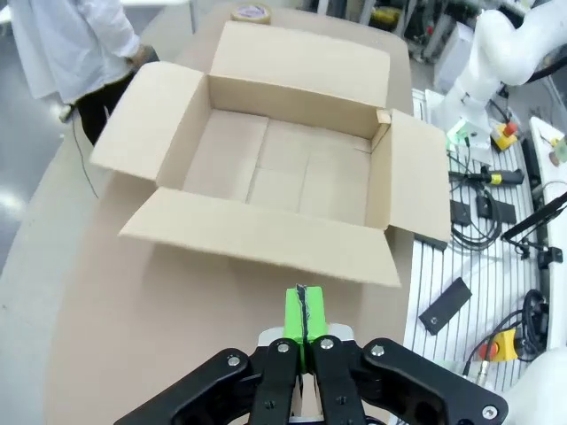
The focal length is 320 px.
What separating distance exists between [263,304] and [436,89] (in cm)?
206.8

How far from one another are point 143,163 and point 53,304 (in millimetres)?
1220

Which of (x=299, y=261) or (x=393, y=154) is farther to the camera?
(x=393, y=154)

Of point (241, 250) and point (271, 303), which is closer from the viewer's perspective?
point (241, 250)

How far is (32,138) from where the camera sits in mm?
1459

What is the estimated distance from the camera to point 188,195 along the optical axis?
452mm

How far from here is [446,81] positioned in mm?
1814

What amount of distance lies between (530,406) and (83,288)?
0.727m

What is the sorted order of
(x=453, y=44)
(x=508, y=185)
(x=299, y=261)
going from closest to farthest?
(x=299, y=261)
(x=508, y=185)
(x=453, y=44)

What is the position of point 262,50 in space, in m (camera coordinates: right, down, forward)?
(-0.047, -0.320, 0.519)

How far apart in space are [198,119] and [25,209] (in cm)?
145.2

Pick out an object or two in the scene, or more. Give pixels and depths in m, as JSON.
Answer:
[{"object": "yellow emergency-stop button", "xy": [502, 342], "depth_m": 0.589}]

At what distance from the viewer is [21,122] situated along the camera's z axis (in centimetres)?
148.7

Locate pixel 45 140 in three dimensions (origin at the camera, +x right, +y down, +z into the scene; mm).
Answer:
(-1447, -518, 1469)

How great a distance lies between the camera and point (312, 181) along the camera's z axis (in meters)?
0.598

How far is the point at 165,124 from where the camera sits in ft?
1.529

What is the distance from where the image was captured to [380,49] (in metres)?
0.777

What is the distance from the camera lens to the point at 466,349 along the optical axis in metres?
0.642
